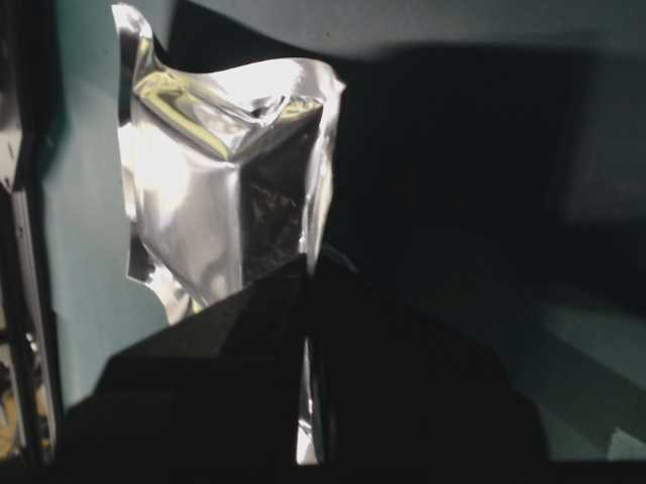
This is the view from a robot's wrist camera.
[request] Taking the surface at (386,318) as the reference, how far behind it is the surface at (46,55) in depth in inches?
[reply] 9.8
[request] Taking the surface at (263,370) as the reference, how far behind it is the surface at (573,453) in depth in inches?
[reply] 1.5
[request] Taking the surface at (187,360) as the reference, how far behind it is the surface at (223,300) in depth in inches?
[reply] 1.1
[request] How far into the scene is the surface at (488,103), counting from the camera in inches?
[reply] 5.0
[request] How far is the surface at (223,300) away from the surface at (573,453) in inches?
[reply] 3.0
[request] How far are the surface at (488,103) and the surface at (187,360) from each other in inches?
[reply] 3.0
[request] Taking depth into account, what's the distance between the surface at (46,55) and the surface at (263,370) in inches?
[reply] 12.6
